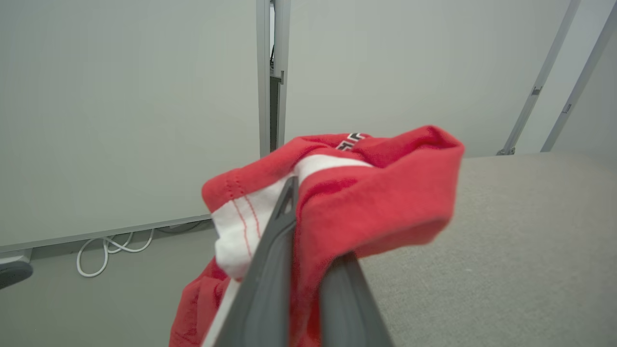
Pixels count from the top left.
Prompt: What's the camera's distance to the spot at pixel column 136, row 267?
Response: About 64 cm.

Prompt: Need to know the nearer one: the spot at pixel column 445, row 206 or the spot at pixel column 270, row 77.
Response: The spot at pixel column 445, row 206.

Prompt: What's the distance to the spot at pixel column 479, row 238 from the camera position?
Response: About 29 cm.

